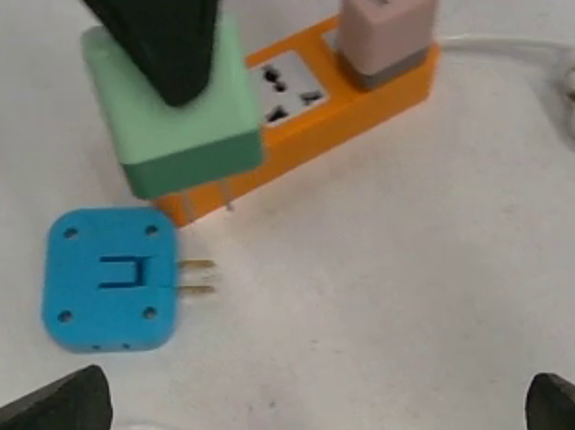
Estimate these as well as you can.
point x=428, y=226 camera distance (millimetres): 355
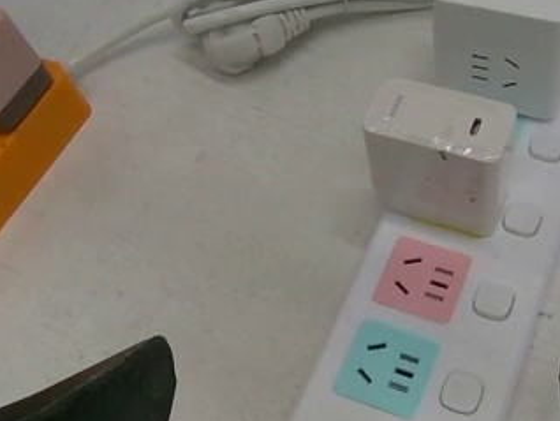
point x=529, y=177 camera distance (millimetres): 302
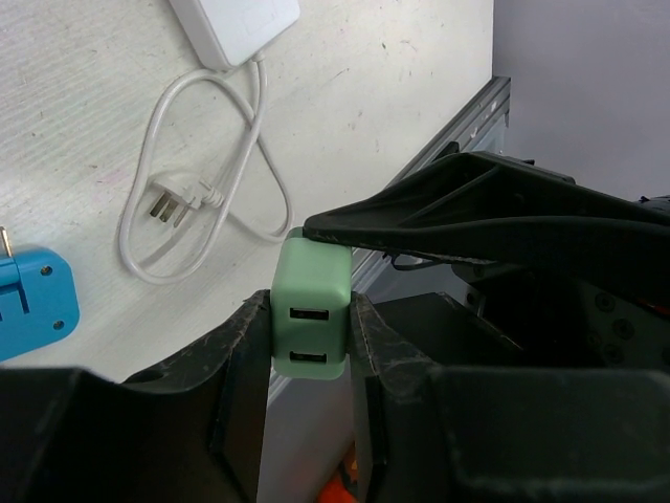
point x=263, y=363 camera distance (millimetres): 129
